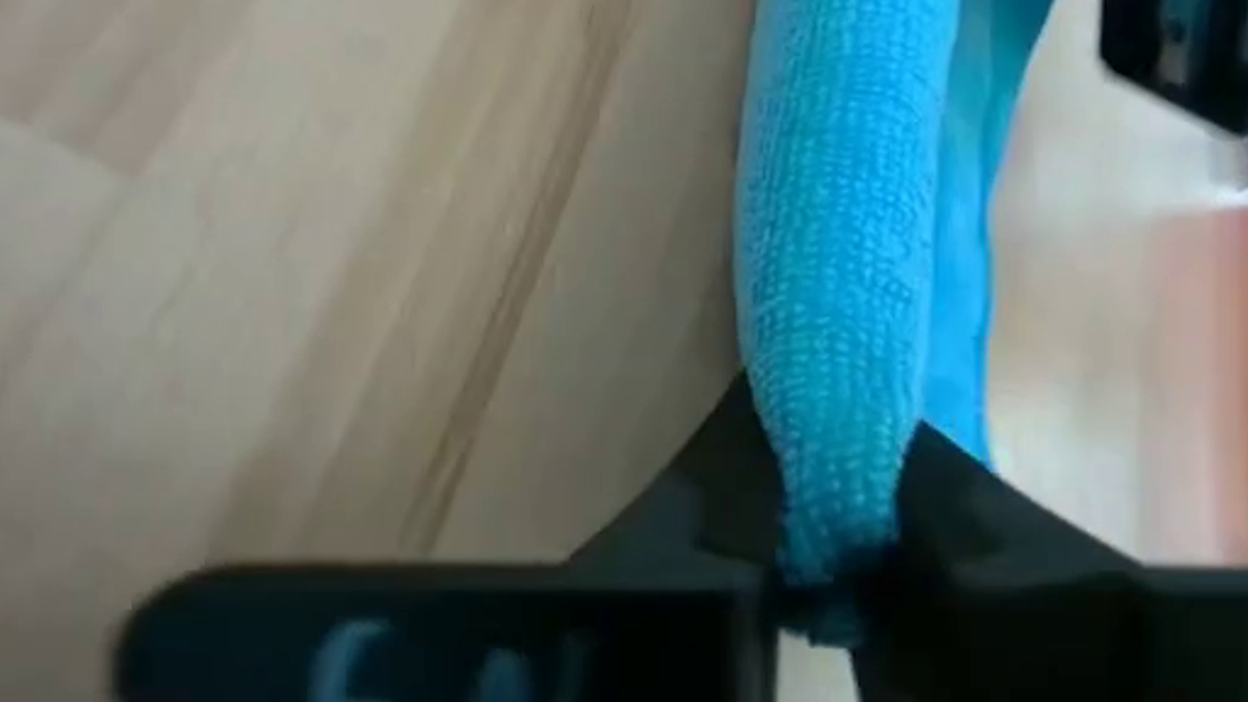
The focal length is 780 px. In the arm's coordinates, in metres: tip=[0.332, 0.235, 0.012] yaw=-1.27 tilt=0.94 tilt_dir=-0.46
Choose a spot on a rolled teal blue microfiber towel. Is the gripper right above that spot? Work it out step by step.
Rolled teal blue microfiber towel: pixel (856, 196)
Spot straight below the gripper: (702, 412)
Error right in the image: about -0.017 m (measured in the arm's xy plane; from this camera angle, the point appears right of the landing spot)
Error up in the image: about 0.021 m
Image right, in the arm's axes = (cos(yaw), sin(yaw)) = (cos(-1.27), sin(-1.27)) = (0.296, -0.955)
Image up, in the arm's axes = (-sin(yaw), cos(yaw)) = (0.955, 0.296)
Move = error right * image right + error up * image up = -0.017 * (0.296, -0.955) + 0.021 * (0.955, 0.296) = (0.015, 0.022) m
New position = tip + move = (0.332, 0.235) + (0.015, 0.022) = (0.347, 0.257) m
Distance to move = sqrt(0.015^2 + 0.022^2) = 0.027 m
Lined up (within 0.02 m)? 0.027 >= 0.02, so no
